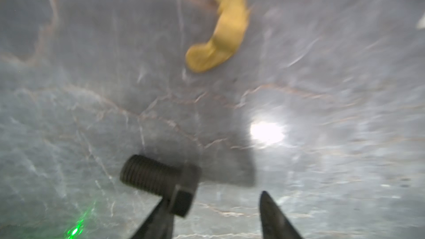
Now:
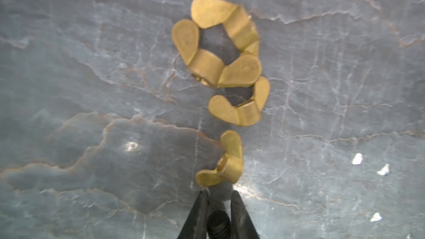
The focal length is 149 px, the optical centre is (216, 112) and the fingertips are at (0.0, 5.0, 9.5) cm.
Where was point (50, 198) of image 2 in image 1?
[28, 100]
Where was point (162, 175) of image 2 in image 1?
[144, 62]
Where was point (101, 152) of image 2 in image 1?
[59, 34]
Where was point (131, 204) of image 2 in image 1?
[118, 104]
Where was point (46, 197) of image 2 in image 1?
[23, 99]
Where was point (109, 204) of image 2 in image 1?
[93, 105]
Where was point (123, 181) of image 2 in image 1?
[100, 74]
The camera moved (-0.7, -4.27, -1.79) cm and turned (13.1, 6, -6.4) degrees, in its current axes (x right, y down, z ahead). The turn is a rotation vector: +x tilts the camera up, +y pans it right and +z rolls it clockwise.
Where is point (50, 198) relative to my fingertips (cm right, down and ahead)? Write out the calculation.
Match in image 1: (28, 100)
Lens distortion: small
Without the rotation = (28, 100) rotated by (-13.1, -6, 6.4) degrees = (-15, 110)
Shift in y = 110 - 198 = -88 px
Pixels from centre = 110 - 112 = -2 px
Depth = (focal length × move down - pixels from centre × move ahead) / shift = (149 × (-4.27) - (-2) × (-1.79)) / (-88) = (-636.23 - 3.58) / (-88) = -639.81 / (-88) = 7.3 cm
Right of the camera ≈ -8.1 cm
Down from the camera ≈ 4.0 cm
From the fingertips = (right, down, depth) - fingertips = (-8.1, 4.0, 7.3) - (0.0, 5.0, 9.5) = (-8.1, -1.0, -2.2) cm
Is that point where the fingertips would close? no
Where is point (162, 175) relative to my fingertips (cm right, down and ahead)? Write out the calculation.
Match in image 1: (144, 62)
Lens distortion: small
Without the rotation = (144, 62) rotated by (-13.1, -6, 6.4) degrees = (133, 88)
Shift in y = 88 - 175 = -87 px
Pixels from centre = 88 - 112 = -24 px
Depth = (focal length × move down - pixels from centre × move ahead) / shift = (149 × (-4.27) - (-24) × (-1.79)) / (-87) = (-636.23 - 42.96) / (-87) = -679.19 / (-87) = 7.8 cm
Right of the camera ≈ -2.8 cm
Down from the camera ≈ 3.1 cm
From the fingertips = (right, down, depth) - fingertips = (-2.8, 3.1, 7.8) - (0.0, 5.0, 9.5) = (-2.8, -1.9, -1.7) cm
Is that point where the fingertips would close? no
